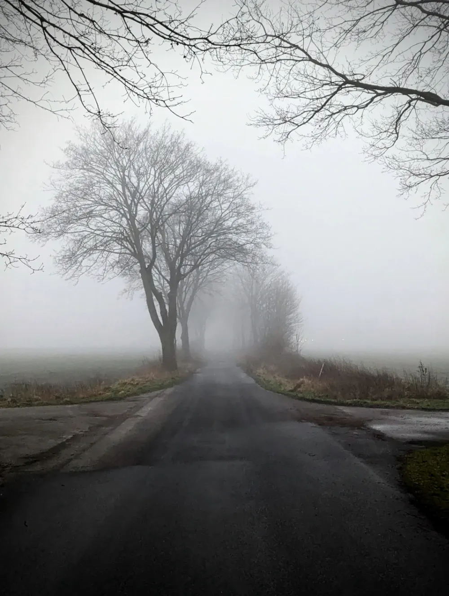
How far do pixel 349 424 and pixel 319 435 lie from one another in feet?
4.17

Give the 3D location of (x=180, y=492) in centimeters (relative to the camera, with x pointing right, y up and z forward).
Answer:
(-52, -227, 419)

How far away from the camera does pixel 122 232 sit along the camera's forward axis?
62.3ft

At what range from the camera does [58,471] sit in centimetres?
487

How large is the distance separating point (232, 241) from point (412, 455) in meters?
17.0

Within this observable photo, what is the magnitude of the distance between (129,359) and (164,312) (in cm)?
2446

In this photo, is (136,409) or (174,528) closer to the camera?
(174,528)

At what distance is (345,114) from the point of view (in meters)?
7.07

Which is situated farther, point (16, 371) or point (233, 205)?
point (16, 371)

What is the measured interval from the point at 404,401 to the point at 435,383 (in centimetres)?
307

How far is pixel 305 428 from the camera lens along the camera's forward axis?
23.8ft

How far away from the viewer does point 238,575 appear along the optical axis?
105 inches

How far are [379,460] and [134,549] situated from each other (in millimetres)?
3637

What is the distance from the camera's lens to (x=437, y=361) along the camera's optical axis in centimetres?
4409

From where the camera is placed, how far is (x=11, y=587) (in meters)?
2.58

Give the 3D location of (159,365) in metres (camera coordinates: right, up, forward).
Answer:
(-3.69, -3.82, 20.30)

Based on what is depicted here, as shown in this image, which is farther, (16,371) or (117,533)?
(16,371)

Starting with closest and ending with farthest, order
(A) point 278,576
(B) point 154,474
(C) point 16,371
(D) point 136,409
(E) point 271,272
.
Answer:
(A) point 278,576 → (B) point 154,474 → (D) point 136,409 → (C) point 16,371 → (E) point 271,272

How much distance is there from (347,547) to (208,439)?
392 centimetres

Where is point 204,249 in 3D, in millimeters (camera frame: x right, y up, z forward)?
(-1246, 2944, 21922)

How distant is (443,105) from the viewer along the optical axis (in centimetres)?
662

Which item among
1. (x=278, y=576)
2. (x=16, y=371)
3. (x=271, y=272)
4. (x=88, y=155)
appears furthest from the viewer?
(x=271, y=272)

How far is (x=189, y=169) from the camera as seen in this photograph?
19812 mm
